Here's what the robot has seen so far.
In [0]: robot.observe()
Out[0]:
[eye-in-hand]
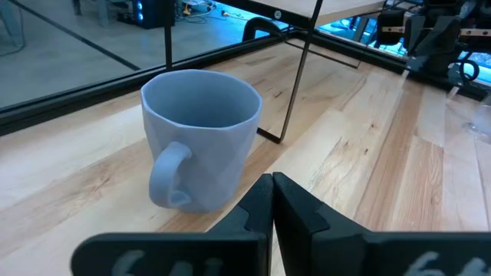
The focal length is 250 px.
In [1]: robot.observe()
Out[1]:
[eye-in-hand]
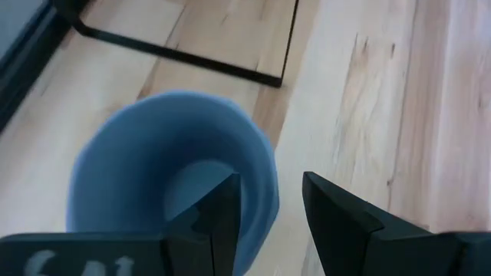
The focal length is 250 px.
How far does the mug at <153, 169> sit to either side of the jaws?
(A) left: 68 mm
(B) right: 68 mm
(A)

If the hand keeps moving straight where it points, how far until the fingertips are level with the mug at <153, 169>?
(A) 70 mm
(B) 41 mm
(B)

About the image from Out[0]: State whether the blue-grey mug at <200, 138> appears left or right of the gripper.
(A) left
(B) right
(A)

